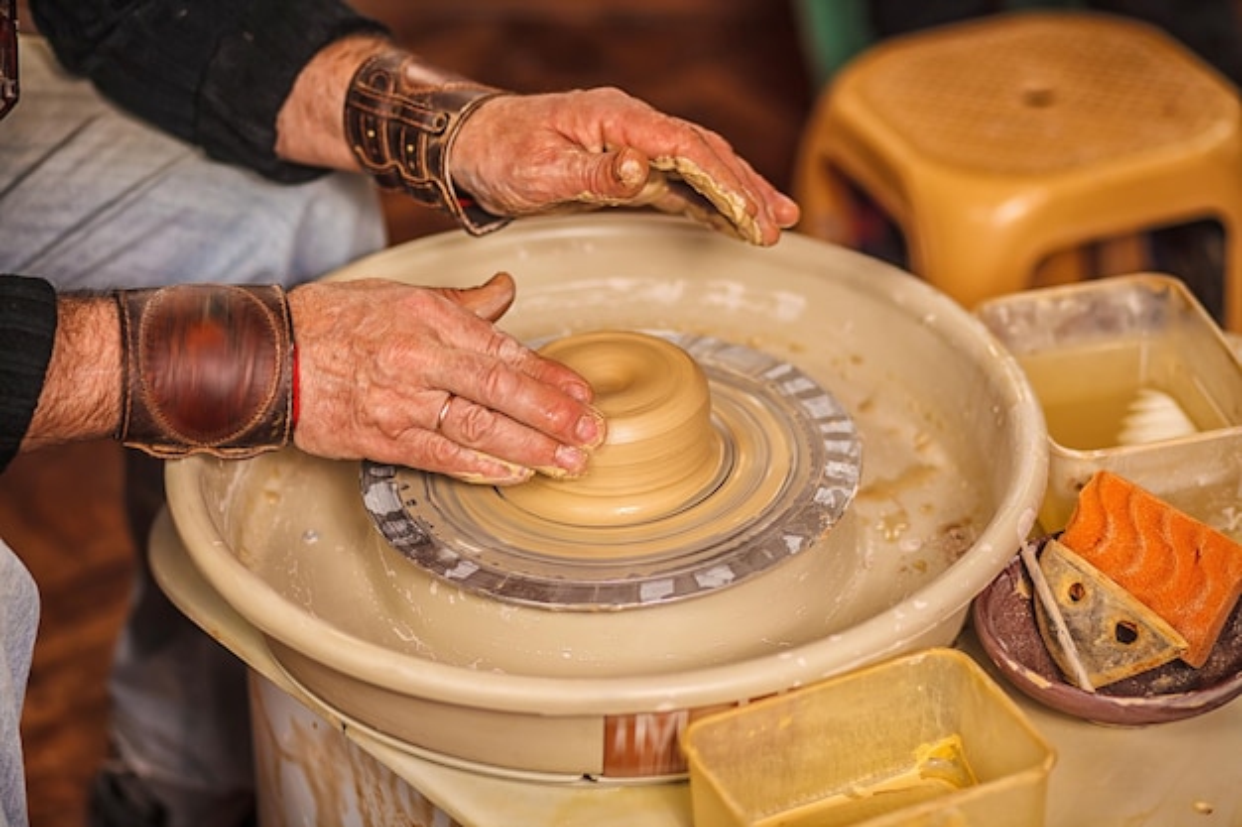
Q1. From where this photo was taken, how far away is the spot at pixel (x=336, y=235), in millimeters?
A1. 1810

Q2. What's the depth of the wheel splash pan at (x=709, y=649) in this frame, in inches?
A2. 57.0

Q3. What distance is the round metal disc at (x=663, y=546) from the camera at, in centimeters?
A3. 147.4

